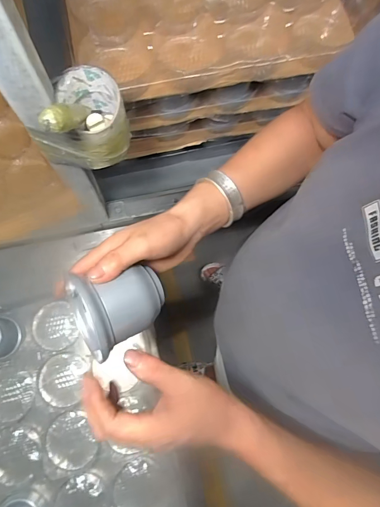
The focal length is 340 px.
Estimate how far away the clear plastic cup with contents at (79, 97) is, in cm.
40.9
